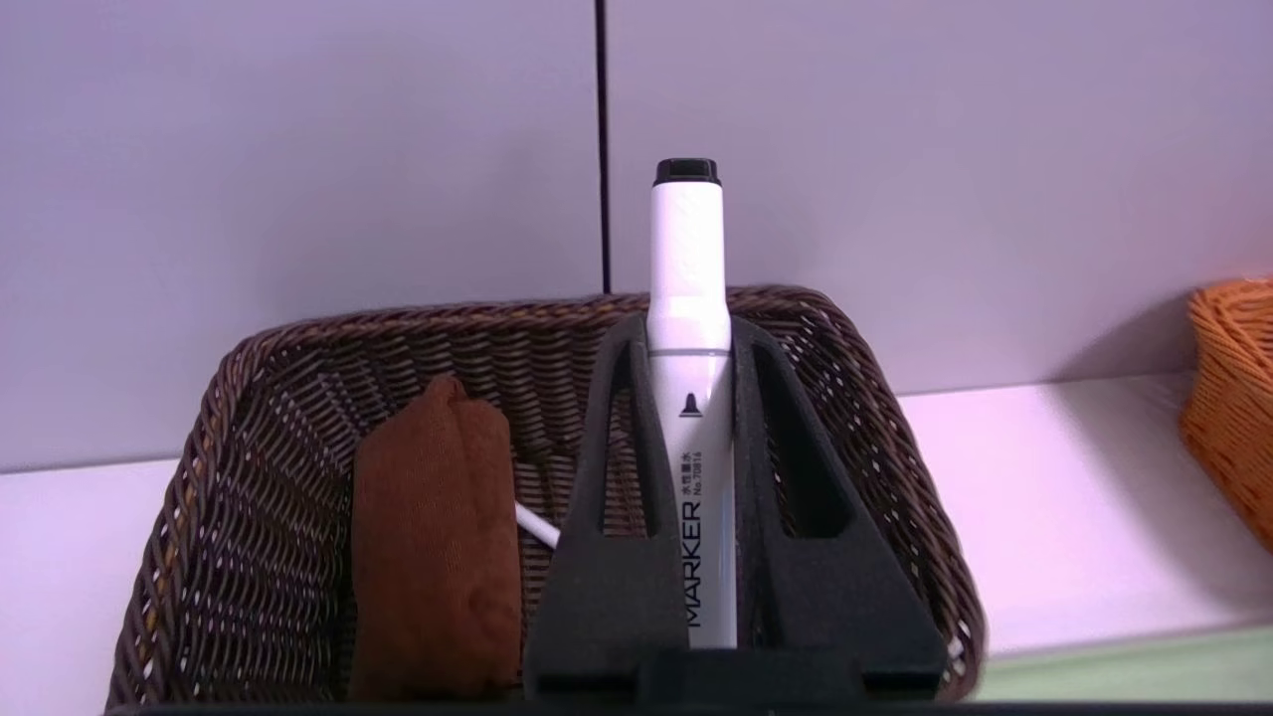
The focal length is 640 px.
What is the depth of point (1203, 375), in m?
0.37
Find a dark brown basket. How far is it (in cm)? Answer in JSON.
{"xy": [249, 477], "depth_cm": 27.3}
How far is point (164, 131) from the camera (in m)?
0.23
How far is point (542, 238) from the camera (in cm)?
29.0
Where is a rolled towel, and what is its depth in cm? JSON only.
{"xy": [433, 538], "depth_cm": 27.1}
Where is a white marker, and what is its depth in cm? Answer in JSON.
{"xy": [689, 298], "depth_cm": 12.1}
